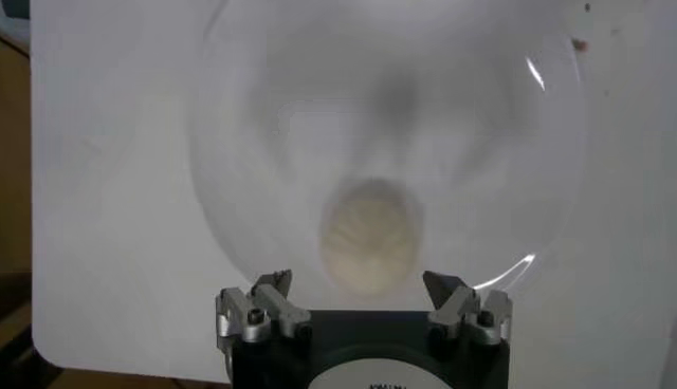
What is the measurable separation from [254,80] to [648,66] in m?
0.33

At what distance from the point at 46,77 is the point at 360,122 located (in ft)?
0.86

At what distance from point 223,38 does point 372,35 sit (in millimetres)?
116

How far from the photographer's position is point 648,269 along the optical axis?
321mm

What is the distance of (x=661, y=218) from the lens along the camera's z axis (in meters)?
0.31

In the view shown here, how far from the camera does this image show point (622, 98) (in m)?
0.30

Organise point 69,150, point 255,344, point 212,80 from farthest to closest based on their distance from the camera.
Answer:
1. point 69,150
2. point 212,80
3. point 255,344

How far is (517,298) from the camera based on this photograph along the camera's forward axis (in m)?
0.32

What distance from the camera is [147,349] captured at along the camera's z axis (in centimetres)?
32.4

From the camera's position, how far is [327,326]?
0.511 ft

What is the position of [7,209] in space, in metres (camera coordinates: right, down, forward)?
(-0.994, 0.041, 1.022)

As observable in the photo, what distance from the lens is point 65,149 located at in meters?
0.29

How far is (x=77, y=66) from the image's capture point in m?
0.28

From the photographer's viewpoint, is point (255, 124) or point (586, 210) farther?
point (586, 210)

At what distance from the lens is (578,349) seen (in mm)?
333

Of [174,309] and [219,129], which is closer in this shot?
[219,129]

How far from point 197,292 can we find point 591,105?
1.266 ft

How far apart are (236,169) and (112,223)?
0.12 meters

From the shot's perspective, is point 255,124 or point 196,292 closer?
point 255,124

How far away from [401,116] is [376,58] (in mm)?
51

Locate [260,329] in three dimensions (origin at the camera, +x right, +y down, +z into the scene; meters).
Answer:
(-0.034, 0.055, 0.143)

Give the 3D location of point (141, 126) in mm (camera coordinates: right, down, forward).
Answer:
(-170, -59, 291)

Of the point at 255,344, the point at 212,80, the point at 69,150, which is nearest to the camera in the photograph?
the point at 255,344
